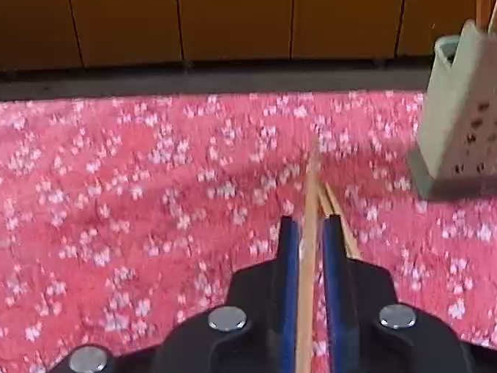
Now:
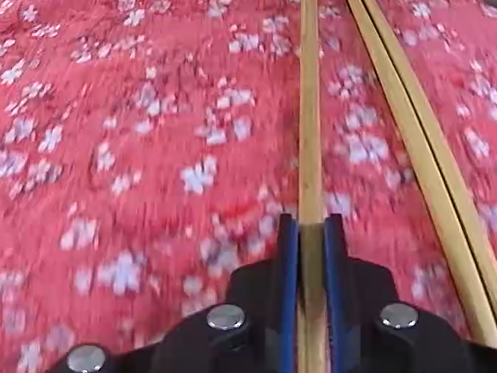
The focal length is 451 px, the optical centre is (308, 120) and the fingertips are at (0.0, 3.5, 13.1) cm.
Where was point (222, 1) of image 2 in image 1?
[242, 212]
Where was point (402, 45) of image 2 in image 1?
[358, 242]
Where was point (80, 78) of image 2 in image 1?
[154, 266]
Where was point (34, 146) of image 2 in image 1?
[132, 311]
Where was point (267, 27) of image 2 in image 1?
[273, 234]
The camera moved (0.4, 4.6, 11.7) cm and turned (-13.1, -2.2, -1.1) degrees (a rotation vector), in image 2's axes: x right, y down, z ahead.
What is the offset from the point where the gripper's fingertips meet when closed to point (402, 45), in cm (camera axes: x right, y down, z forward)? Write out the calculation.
In image 1: (358, 242)
Lens distortion: too large to triangulate
Depth: about 18.5 cm
Right of the camera: about 4.0 cm
Down from the camera: about -3.2 cm
From the fingertips = (right, down, depth) - fingertips = (4.0, -3.2, 18.5) - (0.0, 3.5, 13.1) = (4.0, -6.7, 5.4) cm
Would the fingertips close on that exact spot? no
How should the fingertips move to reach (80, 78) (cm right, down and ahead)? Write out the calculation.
In image 1: (154, 266)
Lens distortion: significant, but it mostly cancels in the depth
Corrected for the turn = (154, 266) rotated by (13.1, 2.2, 1.1) degrees = (178, 155)
Parallax in x = 178 - 80 = 98 px
Pixels from centre = 178 - 308 = -130 px
Depth = (focal length * move right - pixels from centre * move ahead) / parallax = (451 * 0.4 - (-130) * 11.7) / 98 = (180.4 - (-1521)) / 98 = 1701.4 / 98 = 17.4 cm
Right of the camera: about -9.8 cm
Down from the camera: about -1.8 cm
From the fingertips = (right, down, depth) - fingertips = (-9.8, -1.8, 17.4) - (0.0, 3.5, 13.1) = (-9.8, -5.3, 4.3) cm
Would the fingertips close on that exact spot? no
